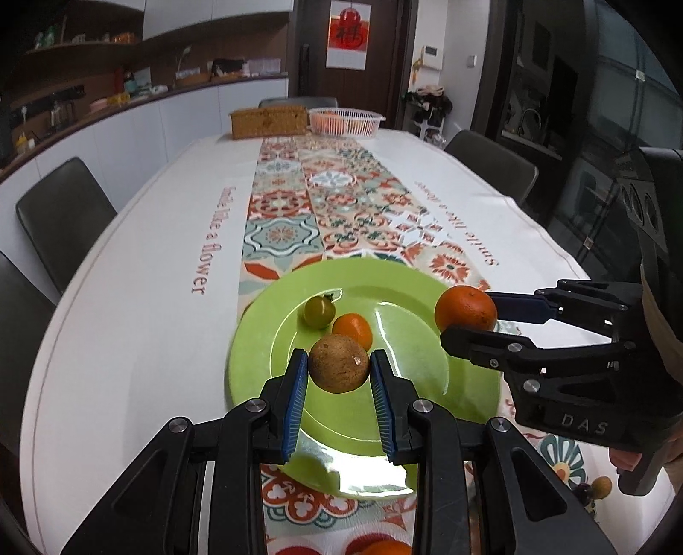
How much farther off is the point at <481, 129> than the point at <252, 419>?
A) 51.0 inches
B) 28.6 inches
A) 51.0 inches
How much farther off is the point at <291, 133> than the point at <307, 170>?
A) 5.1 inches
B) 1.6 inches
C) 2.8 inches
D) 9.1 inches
D) 9.1 inches
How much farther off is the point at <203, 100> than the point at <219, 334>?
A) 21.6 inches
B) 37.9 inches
B) 37.9 inches
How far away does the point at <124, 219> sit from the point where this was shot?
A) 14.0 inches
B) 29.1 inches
A) 14.0 inches
